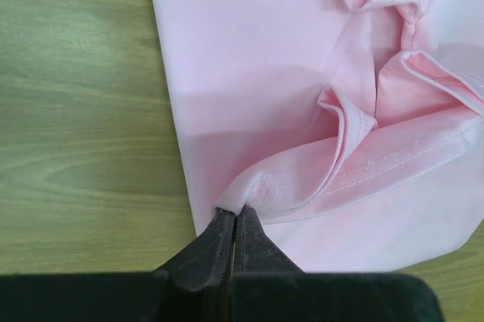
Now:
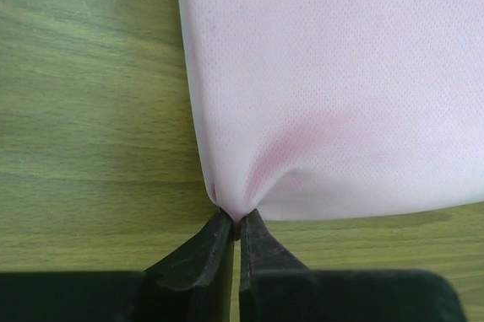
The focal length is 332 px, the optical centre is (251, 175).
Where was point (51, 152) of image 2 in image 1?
[98, 260]
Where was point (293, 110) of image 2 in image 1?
hidden
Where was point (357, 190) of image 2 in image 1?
hidden
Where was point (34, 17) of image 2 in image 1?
[91, 192]
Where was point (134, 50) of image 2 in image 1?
[148, 201]
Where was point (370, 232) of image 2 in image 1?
hidden
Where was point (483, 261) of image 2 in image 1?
hidden
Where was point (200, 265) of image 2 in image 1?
on the gripper
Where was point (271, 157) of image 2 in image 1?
hidden
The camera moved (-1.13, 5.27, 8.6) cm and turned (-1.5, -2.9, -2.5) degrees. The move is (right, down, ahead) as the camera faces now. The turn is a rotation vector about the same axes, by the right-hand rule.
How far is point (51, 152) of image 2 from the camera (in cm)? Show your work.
Match in image 1: (98, 260)
Lens distortion: small
With the camera's turn undone = (98, 260) rotated by (1.5, 2.9, 2.5) degrees = (116, 243)
Shift in y = 243 - 152 = 91 px
Pixels from centre = 243 - 175 = 68 px
Depth = (focal length × move down - pixels from centre × move ahead) / shift = (332 × 5.27 - 68 × 8.6) / 91 = (1749.64 - 584.8) / 91 = 1164.84 / 91 = 12.8 cm
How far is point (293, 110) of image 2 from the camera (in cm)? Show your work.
Match in image 1: hidden, so can't triangulate
Depth ≈ 12.9 cm
